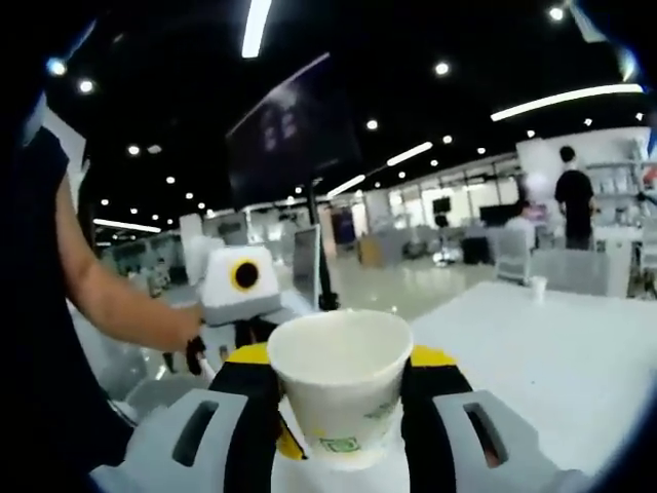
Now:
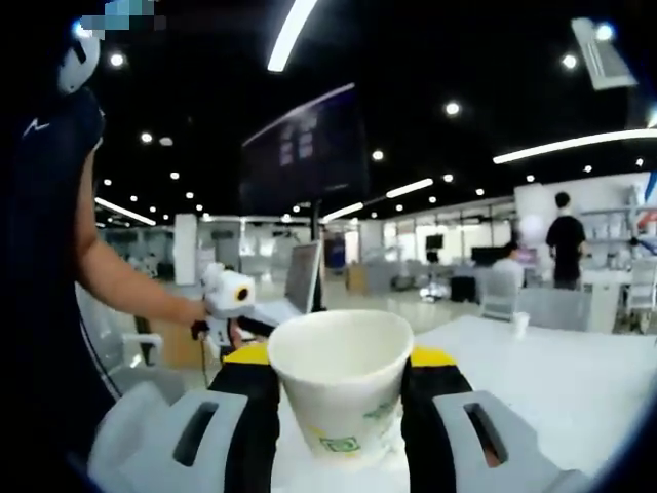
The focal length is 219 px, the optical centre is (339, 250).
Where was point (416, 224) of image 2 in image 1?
[421, 189]
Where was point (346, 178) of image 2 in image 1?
[335, 153]
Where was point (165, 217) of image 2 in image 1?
[169, 222]
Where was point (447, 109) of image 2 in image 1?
[436, 70]
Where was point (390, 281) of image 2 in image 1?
[402, 249]
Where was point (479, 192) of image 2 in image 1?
[481, 151]
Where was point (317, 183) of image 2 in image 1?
[306, 163]
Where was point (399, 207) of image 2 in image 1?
[402, 174]
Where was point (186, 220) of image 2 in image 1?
[190, 221]
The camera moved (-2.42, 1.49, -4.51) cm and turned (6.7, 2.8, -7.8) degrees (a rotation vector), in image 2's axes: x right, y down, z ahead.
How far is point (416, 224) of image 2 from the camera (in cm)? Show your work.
In image 1: (421, 189)
Lens distortion: small
With the camera's turn undone = (421, 189) rotated by (-6.7, -2.8, 7.8) degrees = (413, 227)
Shift in x = 413 - 416 = -3 px, too small to triangulate
Depth ≈ 581.5 cm
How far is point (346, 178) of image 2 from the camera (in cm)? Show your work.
In image 1: (335, 153)
Lens distortion: too large to triangulate
Depth ≈ 55.0 cm
